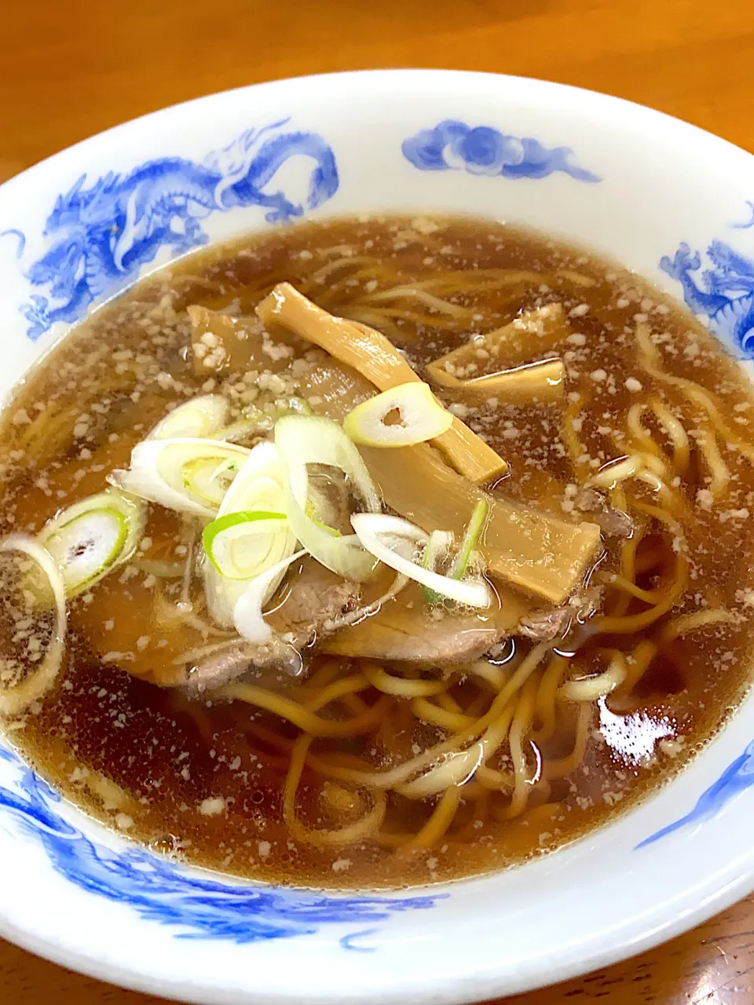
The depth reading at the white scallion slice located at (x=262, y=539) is 0.269 m.
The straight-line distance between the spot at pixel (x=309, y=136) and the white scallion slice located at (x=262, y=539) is 0.133 m.
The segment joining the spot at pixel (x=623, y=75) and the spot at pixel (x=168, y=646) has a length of 0.252 m.
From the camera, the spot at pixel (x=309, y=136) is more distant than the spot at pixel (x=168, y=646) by 0.064 m.
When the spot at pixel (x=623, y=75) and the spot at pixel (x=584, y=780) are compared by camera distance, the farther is the spot at pixel (x=623, y=75).
